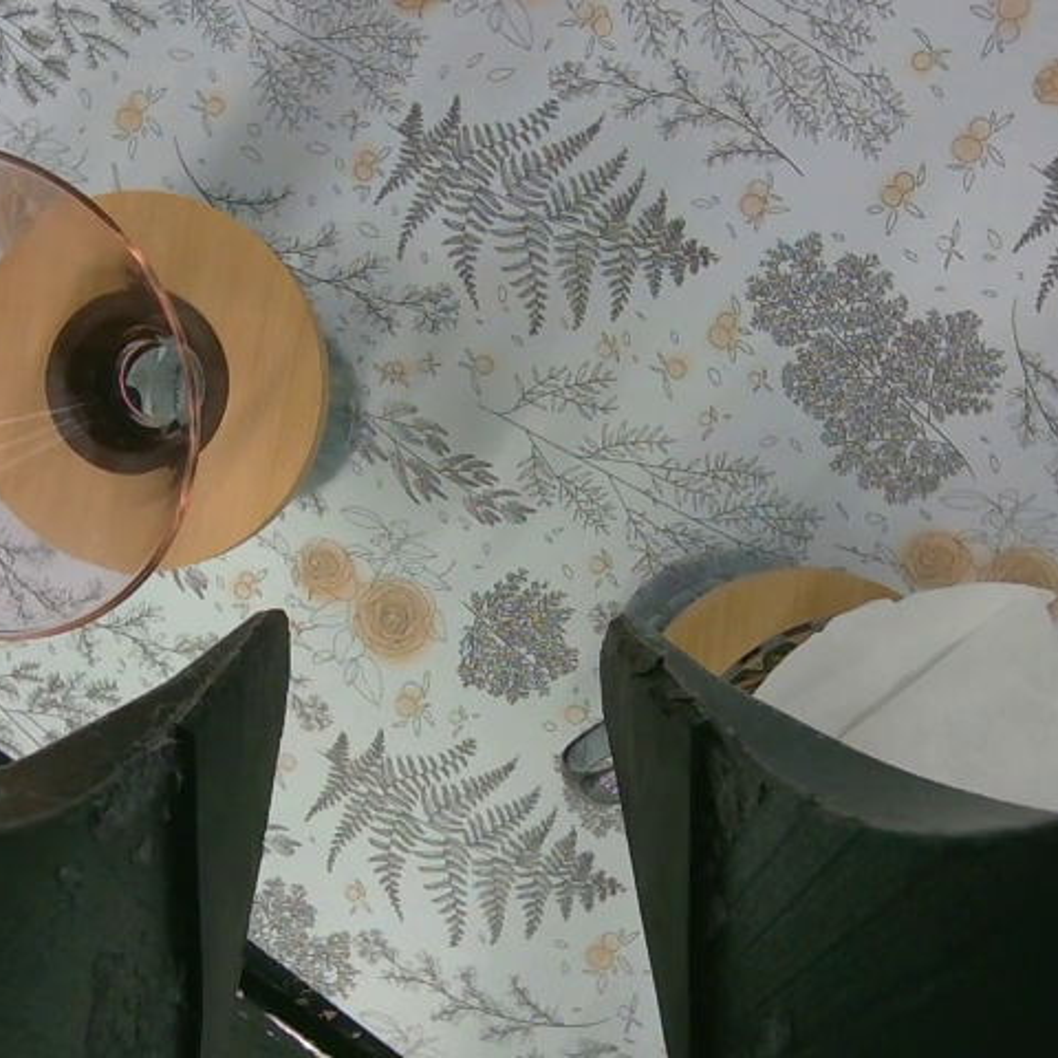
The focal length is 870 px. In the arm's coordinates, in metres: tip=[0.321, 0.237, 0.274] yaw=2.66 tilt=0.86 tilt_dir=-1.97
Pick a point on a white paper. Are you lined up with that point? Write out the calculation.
White paper: pixel (946, 682)
Spot straight below the gripper: (497, 550)
Gap right in the picture ≈ 0.124 m
Gap up in the picture ≈ -0.026 m
Picture right, in the arm's axes = (cos(yaw), sin(yaw)) = (cos(2.66), sin(2.66)) = (-0.886, 0.463)
Picture up, in the arm's axes = (-sin(yaw), cos(yaw)) = (-0.463, -0.886)
Move = gap right × picture right + gap up × picture up = 0.124 × (-0.886, 0.463) + (-0.026) × (-0.463, -0.886) = (-0.098, 0.080) m
New position = tip + move = (0.321, 0.237) + (-0.098, 0.080) = (0.223, 0.317) m
Length of the move = √((-0.098)² + 0.080²) = 0.127 m
Lined up (within 0.02 m)? 0.127 ≥ 0.02, so no
